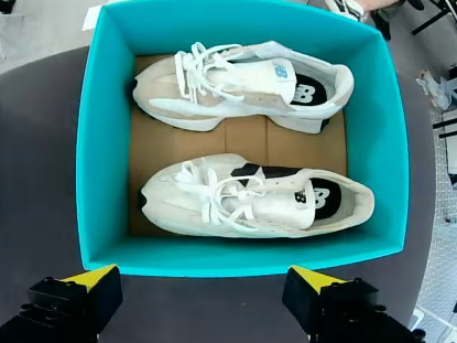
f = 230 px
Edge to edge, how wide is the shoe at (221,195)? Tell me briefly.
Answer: The true width of the shoe at (221,195) is 8.4cm.
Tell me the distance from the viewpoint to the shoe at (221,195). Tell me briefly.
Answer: The distance between the lens and the shoe at (221,195) is 24.6cm.
